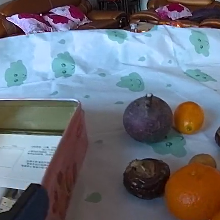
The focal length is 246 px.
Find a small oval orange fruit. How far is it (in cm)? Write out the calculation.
Location: (187, 117)
Edges: (189, 101), (189, 134)
Apparent size = 134 - 101 = 33 px
True size ~ 3.7 cm
Depth = focal length * true size / apparent size = 246 * 3.7 / 33 = 27.6 cm
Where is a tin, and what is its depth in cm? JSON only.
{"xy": [69, 163], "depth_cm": 18.6}
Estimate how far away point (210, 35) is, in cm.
51.1
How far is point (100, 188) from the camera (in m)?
0.199
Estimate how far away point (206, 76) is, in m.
0.422
